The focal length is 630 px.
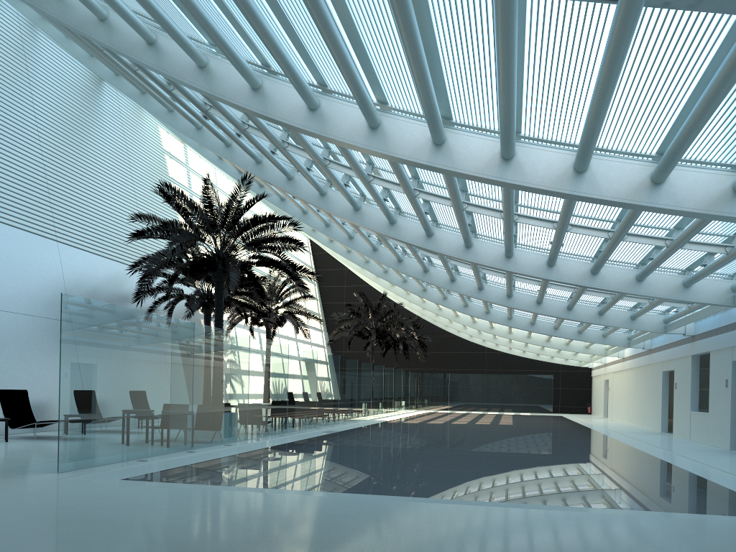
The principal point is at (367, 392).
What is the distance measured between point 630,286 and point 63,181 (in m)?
17.4

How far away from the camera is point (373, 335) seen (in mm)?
33080

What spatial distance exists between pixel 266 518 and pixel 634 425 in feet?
83.9

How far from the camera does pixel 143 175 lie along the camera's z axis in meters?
25.2

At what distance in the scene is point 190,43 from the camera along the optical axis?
28.9 ft

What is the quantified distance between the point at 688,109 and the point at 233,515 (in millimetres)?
6466

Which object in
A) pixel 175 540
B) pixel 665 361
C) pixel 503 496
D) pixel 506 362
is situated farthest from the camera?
pixel 506 362

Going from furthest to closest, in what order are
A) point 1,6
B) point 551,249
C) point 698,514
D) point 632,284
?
point 1,6 → point 632,284 → point 551,249 → point 698,514

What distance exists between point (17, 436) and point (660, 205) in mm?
14775

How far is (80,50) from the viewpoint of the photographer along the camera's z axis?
55.3ft

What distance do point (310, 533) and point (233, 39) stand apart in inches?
278

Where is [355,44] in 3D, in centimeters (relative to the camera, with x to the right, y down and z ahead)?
(-15, -408, 735)

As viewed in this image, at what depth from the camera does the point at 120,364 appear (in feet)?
34.7

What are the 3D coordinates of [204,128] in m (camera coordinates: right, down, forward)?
(-4.19, -6.77, 16.06)

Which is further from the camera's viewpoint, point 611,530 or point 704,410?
point 704,410

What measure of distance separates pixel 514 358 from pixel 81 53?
33.6 m

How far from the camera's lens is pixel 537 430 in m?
23.7

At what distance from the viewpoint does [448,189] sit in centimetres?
1047

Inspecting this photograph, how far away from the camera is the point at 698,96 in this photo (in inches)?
253

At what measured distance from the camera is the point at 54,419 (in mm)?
17563

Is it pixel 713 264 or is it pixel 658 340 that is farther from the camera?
pixel 658 340

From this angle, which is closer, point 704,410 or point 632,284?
point 632,284

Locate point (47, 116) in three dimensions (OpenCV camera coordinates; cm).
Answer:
(-1022, -881, 1996)
